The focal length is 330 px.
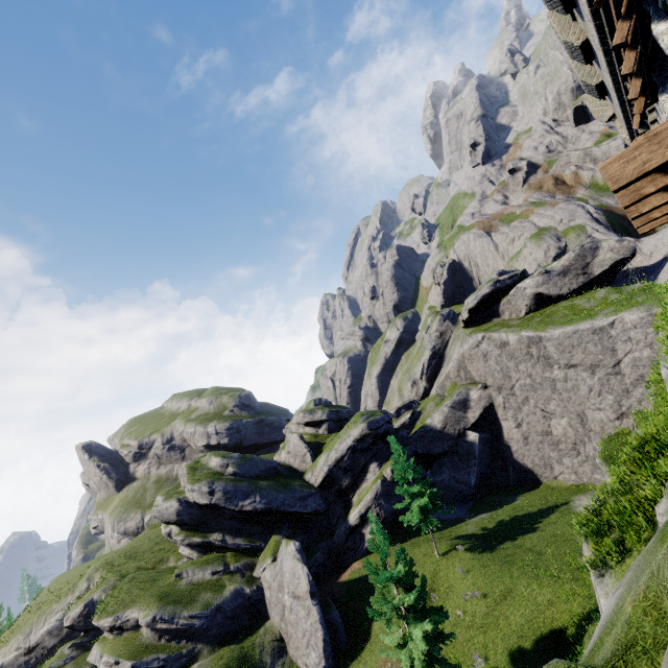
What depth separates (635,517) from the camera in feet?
38.5

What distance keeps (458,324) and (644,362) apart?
1238 inches

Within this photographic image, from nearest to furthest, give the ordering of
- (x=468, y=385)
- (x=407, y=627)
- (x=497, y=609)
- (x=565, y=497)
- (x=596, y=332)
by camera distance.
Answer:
(x=407, y=627), (x=497, y=609), (x=596, y=332), (x=565, y=497), (x=468, y=385)

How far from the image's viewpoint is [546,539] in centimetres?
2670

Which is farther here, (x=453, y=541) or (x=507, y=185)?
(x=507, y=185)

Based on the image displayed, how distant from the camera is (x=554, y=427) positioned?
34812 millimetres

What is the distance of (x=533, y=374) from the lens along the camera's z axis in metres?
35.1

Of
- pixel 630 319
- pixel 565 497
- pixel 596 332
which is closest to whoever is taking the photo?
pixel 630 319

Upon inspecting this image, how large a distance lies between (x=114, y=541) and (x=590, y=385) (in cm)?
6763

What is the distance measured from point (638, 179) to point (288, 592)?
34.9 m

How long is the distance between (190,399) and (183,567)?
1663 inches

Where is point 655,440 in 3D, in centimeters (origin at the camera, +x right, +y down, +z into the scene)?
(1341, 445, 1391)

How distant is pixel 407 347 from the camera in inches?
2980

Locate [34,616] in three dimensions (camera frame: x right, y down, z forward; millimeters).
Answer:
(-34749, 32809, 38812)

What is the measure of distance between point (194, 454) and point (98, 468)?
17.9m

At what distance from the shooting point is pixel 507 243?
2373 inches

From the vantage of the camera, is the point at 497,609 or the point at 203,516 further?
the point at 203,516

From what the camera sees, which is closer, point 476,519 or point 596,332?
point 596,332

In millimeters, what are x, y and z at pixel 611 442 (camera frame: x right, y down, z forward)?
(21416, 8349, 25812)

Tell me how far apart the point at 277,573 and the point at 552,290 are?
41016 millimetres

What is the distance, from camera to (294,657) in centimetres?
2705

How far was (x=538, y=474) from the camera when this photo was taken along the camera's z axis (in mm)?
37438

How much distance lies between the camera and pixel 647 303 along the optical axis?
26.5 m
